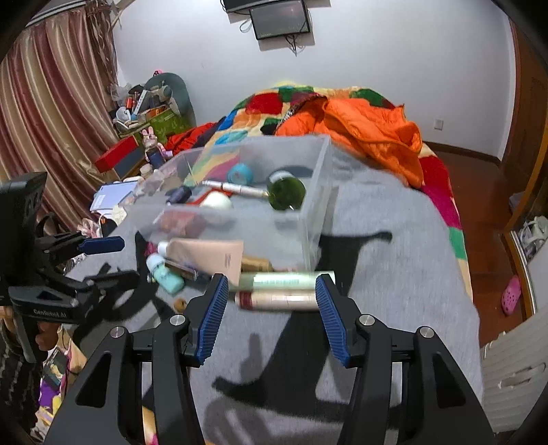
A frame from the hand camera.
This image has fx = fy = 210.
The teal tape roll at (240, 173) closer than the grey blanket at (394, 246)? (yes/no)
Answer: No.
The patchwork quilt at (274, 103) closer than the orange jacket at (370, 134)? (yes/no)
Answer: No.
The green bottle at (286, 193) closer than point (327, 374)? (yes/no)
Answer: No.
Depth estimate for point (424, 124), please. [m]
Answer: 1.291m.
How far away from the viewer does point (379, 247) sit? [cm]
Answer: 19.2cm.
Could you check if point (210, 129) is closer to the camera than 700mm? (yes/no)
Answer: No.
